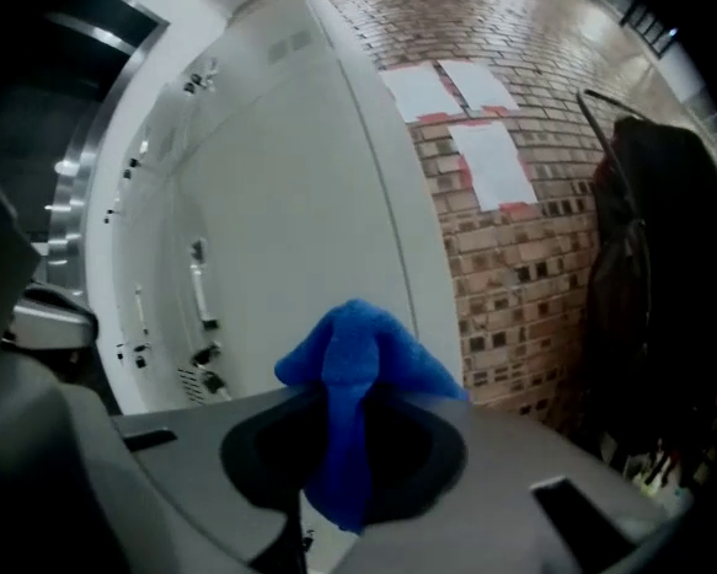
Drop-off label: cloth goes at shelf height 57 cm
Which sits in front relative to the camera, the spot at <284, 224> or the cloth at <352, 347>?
cloth
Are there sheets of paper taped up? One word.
Yes
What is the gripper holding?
The gripper is holding a blue cloth.
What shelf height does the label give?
57 cm
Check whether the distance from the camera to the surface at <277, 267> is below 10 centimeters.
no
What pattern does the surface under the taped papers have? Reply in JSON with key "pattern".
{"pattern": "brick"}
